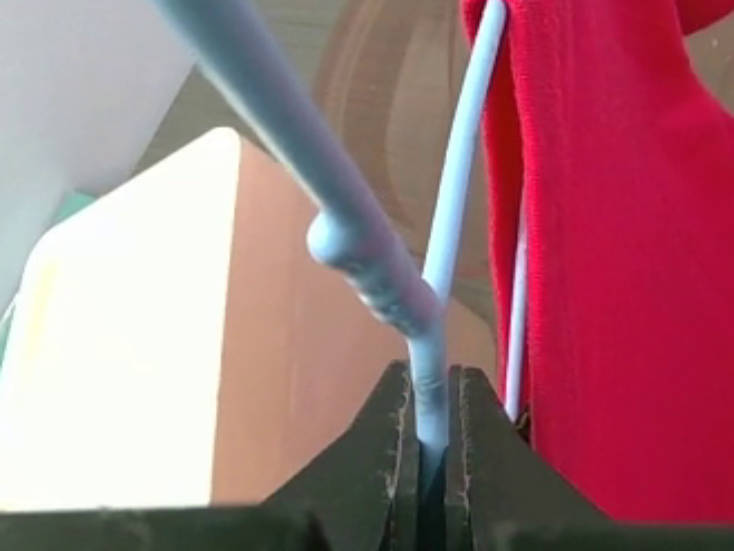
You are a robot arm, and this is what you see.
depth at the surface at 302,500 - 9 cm.
the surface at 271,545 depth value - 4 cm.
camera depth of the surface at 422,110 - 74 cm.
the surface at 257,248 range from camera - 42 cm.
closest to lens, the surface at 273,235 or the surface at 152,137 - The surface at 273,235.
3D dist the surface at 257,248 to the surface at 271,545 - 39 cm.
